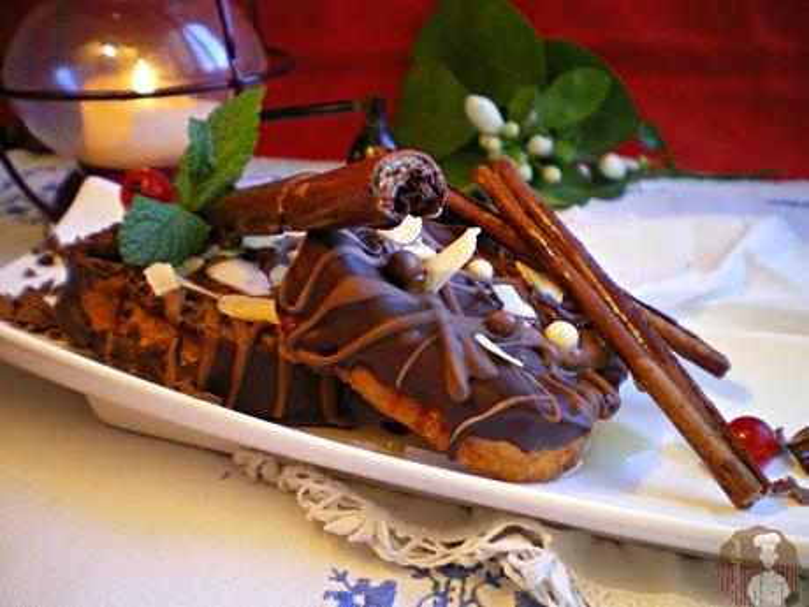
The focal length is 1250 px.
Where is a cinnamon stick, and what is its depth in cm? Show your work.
Location: (634, 343)
Edges: (486, 168), (760, 495)
Span in the image = √((760 - 486)² + (495 - 168)²) = 427 px
True span ≈ 8.8 cm
Distance = focal length × true span / span in the image = 1250 × 8.8 / 427 = 25.8 cm
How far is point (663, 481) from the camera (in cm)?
24.5
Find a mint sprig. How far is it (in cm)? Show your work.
Location: (194, 185)
Edges: (134, 266), (262, 88)
Span in the image = √((262 - 134)² + (266 - 88)²) = 219 px
True span ≈ 5.0 cm
Distance = focal length × true span / span in the image = 1250 × 5.0 / 219 = 28.5 cm
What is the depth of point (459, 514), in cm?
24.6
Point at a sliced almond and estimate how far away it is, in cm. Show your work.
Location: (451, 259)
Edges: (424, 287), (479, 227)
Span in the image = √((479 - 424)² + (287 - 227)²) = 81 px
True span ≈ 1.6 cm
Distance = focal length × true span / span in the image = 1250 × 1.6 / 81 = 24.7 cm
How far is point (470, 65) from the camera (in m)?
0.454
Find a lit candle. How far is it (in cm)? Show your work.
Location: (138, 124)
Edges: (83, 134), (217, 104)
Span in the image = √((217 - 83)² + (134 - 104)²) = 137 px
True span ≈ 4.0 cm
Distance = focal length × true span / span in the image = 1250 × 4.0 / 137 = 36.5 cm
